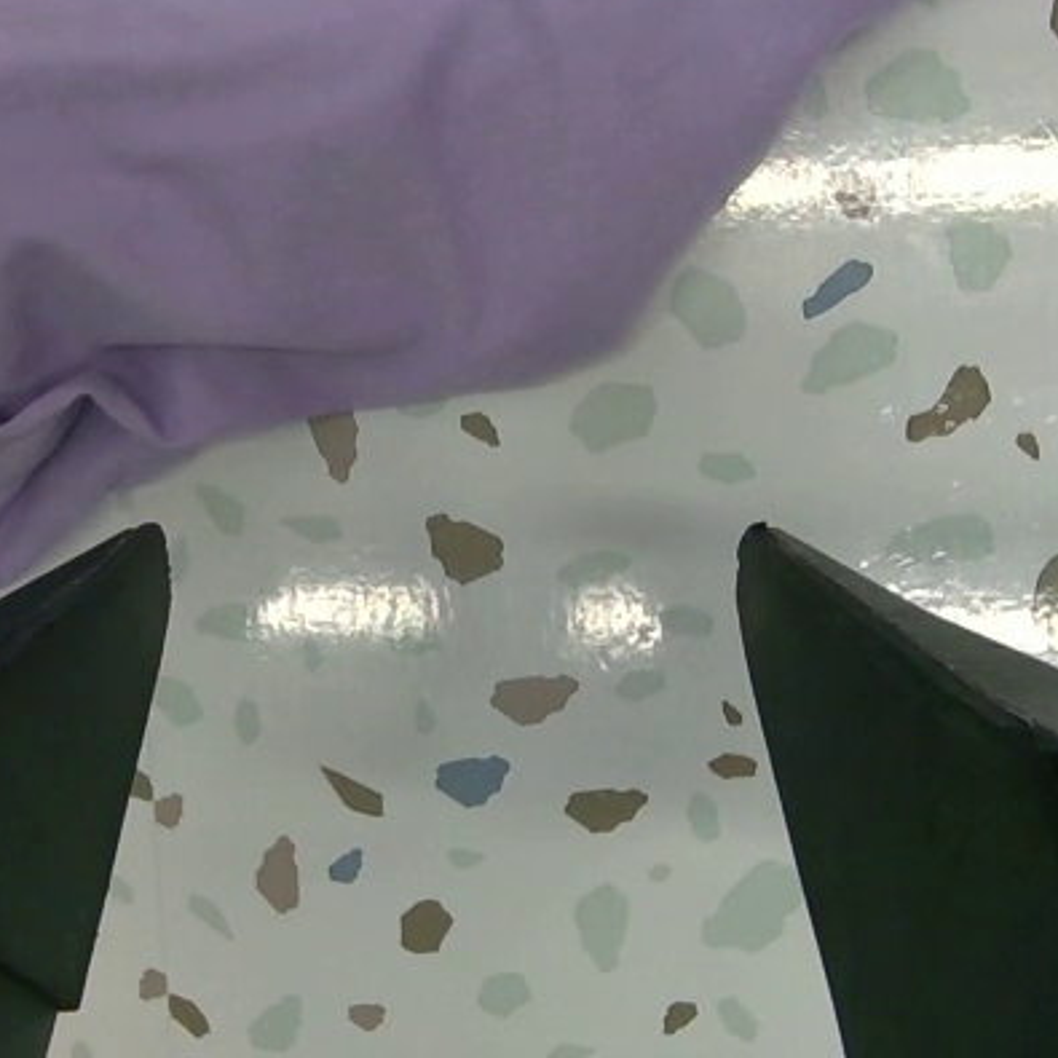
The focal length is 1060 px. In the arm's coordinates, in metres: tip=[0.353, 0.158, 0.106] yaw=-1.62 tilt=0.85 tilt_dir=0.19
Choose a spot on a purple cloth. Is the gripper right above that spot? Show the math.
Purple cloth: pixel (127, 119)
Going straight down, the gripper lands at: (560, 486)
Gap right in the picture ≈ -0.083 m
Gap up in the picture ≈ 0.077 m
Picture right, in the arm's axes = (cos(yaw), sin(yaw)) = (cos(-1.62), sin(-1.62)) = (-0.049, -0.999)
Picture up, in the arm's axes = (-sin(yaw), cos(yaw)) = (0.999, -0.049)
Move = gap right × picture right + gap up × picture up = -0.083 × (-0.049, -0.999) + 0.077 × (0.999, -0.049) = (0.081, 0.079) m
New position = tip + move = (0.353, 0.158) + (0.081, 0.079) = (0.434, 0.237) m
Length of the move = √(0.081² + 0.079²) = 0.113 m
Lined up (within 0.02 m)? 0.113 ≥ 0.02, so no
